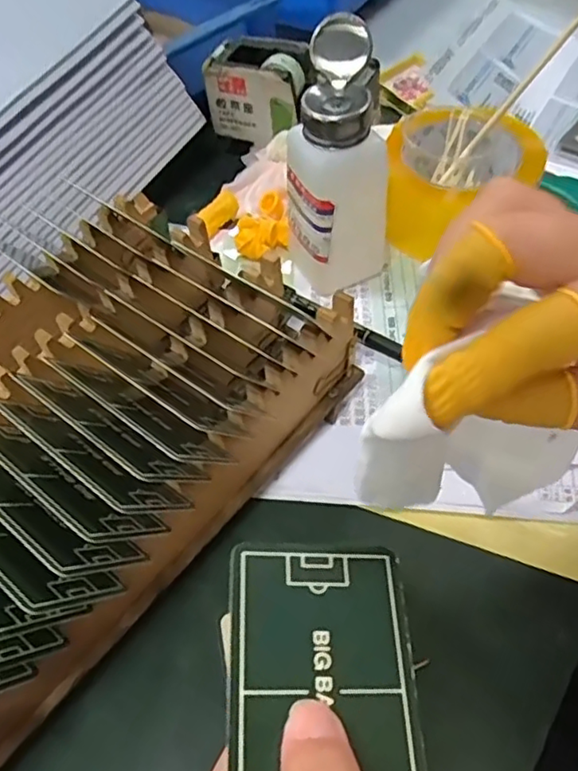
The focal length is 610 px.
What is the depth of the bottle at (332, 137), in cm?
37.6
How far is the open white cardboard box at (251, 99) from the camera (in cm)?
49.7
